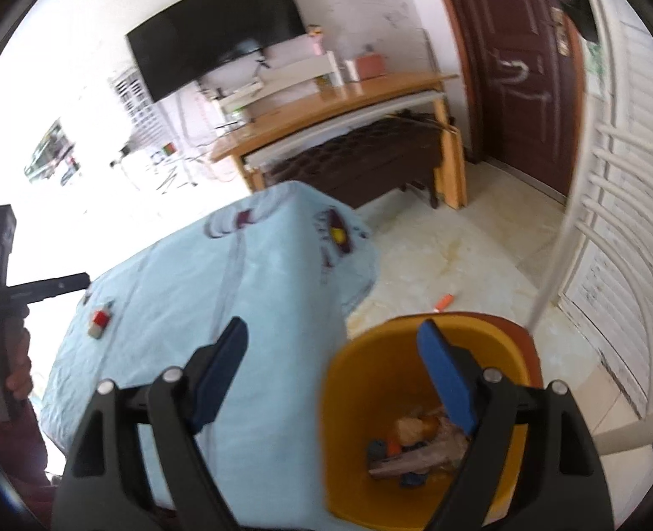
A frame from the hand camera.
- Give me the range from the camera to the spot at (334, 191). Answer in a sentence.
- The range from the camera to the spot at (334, 191) is 41.2 in.
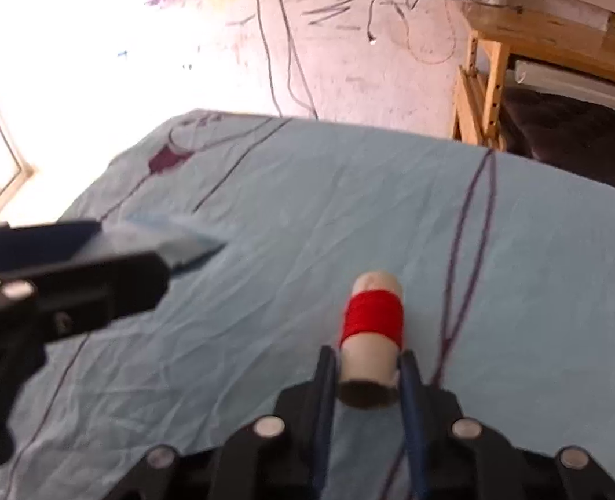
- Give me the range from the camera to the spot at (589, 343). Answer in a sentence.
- The range from the camera to the spot at (589, 343) is 4.7 in.
